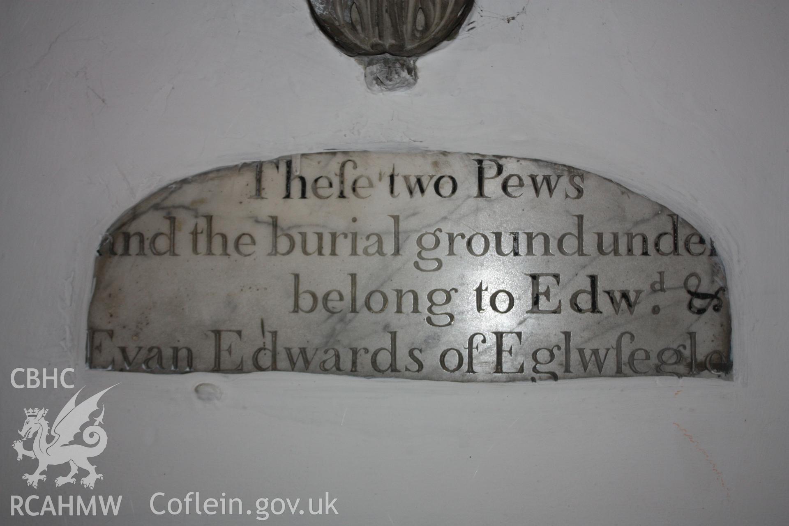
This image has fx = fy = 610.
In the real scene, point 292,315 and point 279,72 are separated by 240 millimeters, point to point.
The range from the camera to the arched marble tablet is 590 millimeters.
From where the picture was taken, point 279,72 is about 606 millimeters away.
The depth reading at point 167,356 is 588 millimeters.
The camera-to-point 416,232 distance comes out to 593 millimeters.
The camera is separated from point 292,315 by 588 millimeters.
